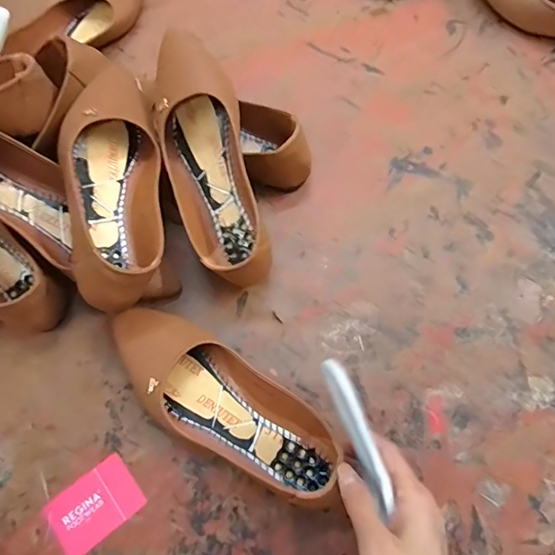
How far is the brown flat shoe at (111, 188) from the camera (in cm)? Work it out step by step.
Edge pixels: (101, 70), (131, 306)
True size parallel to the image plane ≈ 21.9 cm
Apparent size = √((131 − 101)² + (306 − 70)²) = 238 px
Focal length ≈ 450 px
Distance = focal length × true size ÷ apparent size = 450 × 21.9 ÷ 238 = 41.4 cm
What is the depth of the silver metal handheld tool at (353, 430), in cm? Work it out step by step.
Edge pixels: (329, 358), (392, 515)
True size parallel to the image plane ≈ 12.0 cm
Apparent size = √((392 − 329)² + (515 − 358)²) = 169 px
Distance = focal length × true size ÷ apparent size = 450 × 12.0 ÷ 169 = 32.0 cm
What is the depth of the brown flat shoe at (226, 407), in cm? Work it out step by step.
Edge pixels: (112, 329), (335, 483)
True size parallel to the image plane ≈ 23.7 cm
Apparent size = √((335 − 112)² + (483 − 329)²) = 271 px
Distance = focal length × true size ÷ apparent size = 450 × 23.7 ÷ 271 = 39.4 cm
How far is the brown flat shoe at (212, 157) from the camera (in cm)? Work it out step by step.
Edge pixels: (179, 31), (237, 286)
True size parallel to the image plane ≈ 24.7 cm
Apparent size = √((237 − 179)² + (286 − 31)²) = 262 px
Distance = focal length × true size ÷ apparent size = 450 × 24.7 ÷ 262 = 42.4 cm
